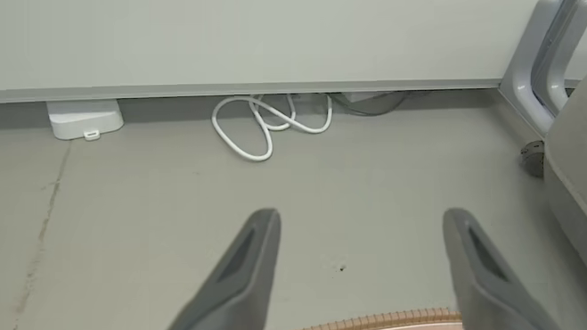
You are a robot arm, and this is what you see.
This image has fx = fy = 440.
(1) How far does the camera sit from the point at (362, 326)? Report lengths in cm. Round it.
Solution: The point at (362, 326) lies at roughly 33cm from the camera.
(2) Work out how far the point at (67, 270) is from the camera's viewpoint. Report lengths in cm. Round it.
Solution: Relative to the camera, the point at (67, 270) sits at a depth of 54cm.
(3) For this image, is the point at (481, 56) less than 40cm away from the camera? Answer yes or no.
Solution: No
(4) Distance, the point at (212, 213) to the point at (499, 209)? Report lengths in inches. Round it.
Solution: The vector from the point at (212, 213) to the point at (499, 209) has a length of 17in.
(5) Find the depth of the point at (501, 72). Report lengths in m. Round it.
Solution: The point at (501, 72) is at a depth of 0.75m.
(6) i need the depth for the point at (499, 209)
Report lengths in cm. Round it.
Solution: From where the picture was taken, the point at (499, 209) is about 63cm away.
